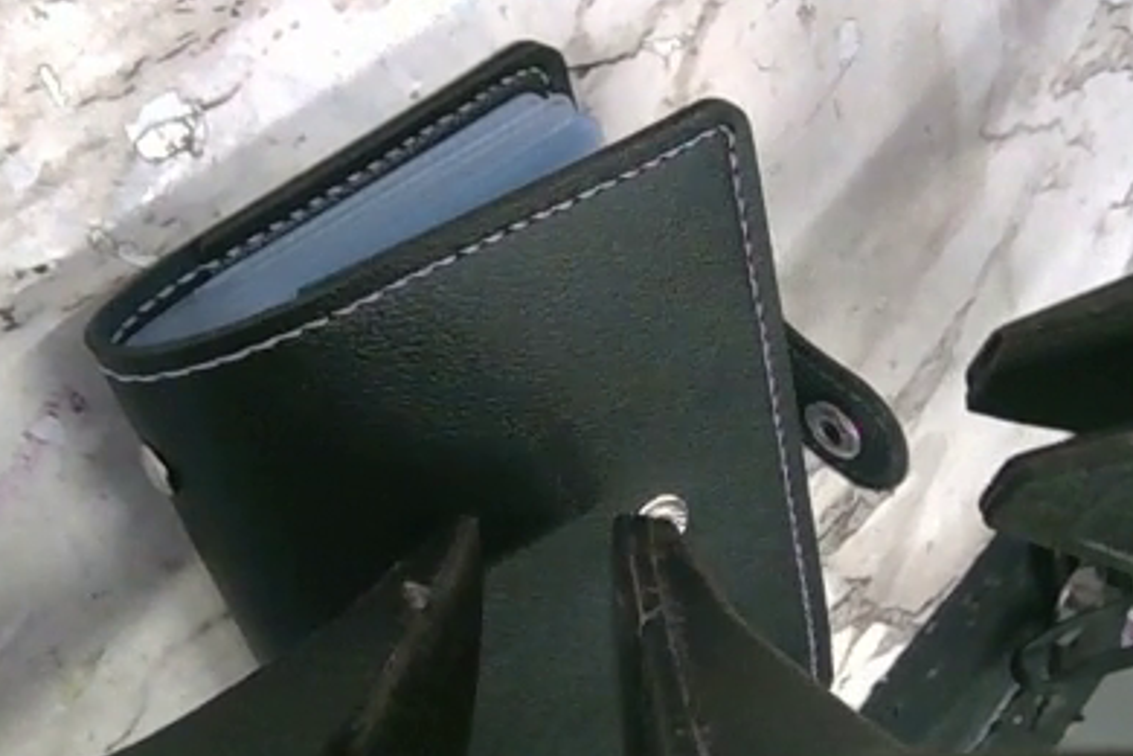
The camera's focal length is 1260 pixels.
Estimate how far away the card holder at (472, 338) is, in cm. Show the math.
True size ≈ 7.7 cm
Edge pixels: (248, 632), (781, 306)
Size in pixels = √((781 - 248)² + (632 - 306)²) = 625 px
Distance from the camera = focal length · true size / size in pixels = 1260 · 7.7 / 625 = 15.5 cm
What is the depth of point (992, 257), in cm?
28.9
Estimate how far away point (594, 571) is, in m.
0.164
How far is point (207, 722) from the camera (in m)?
0.085
